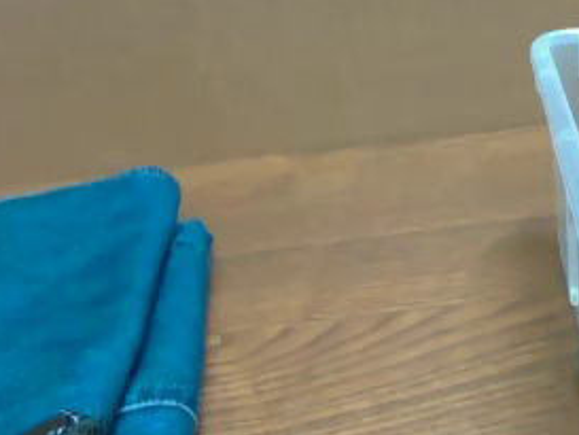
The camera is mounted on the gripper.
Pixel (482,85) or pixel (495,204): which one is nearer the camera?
pixel (495,204)
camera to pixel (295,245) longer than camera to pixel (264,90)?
no
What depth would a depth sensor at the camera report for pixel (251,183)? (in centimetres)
approx. 58.1 cm
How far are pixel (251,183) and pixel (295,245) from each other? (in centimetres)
approx. 11.3 cm
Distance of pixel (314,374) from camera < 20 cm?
no
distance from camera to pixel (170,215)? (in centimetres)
approx. 44.2 cm
